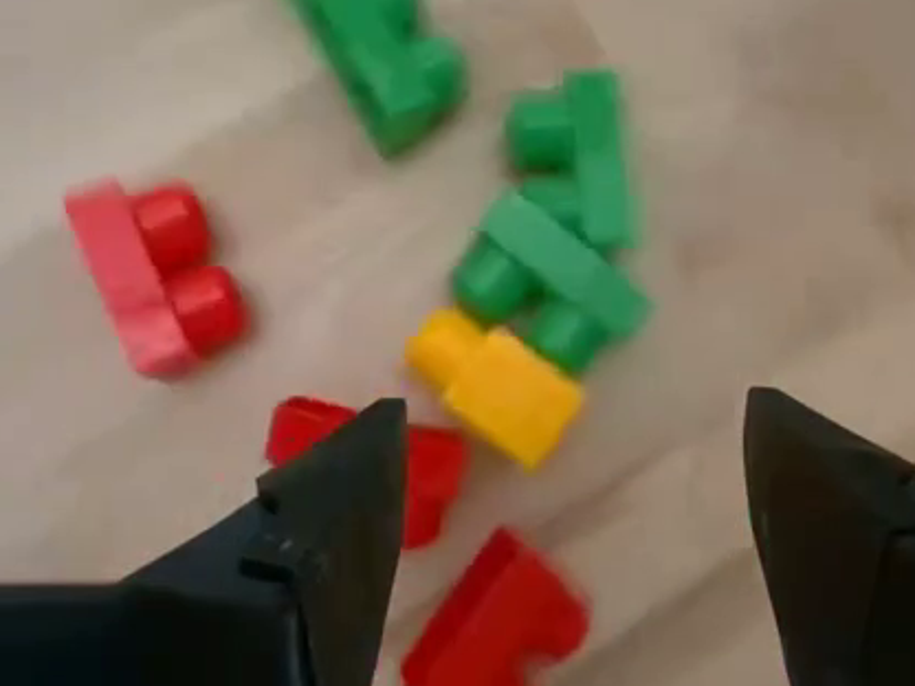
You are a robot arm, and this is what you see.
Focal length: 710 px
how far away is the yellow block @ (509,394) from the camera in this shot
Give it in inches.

10 in

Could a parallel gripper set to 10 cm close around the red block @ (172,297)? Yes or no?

Yes

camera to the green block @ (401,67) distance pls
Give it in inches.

10 in

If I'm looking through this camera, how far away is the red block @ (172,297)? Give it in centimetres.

24 cm

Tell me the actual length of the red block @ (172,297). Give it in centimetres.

6 cm

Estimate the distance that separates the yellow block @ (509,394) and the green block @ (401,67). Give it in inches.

5 in

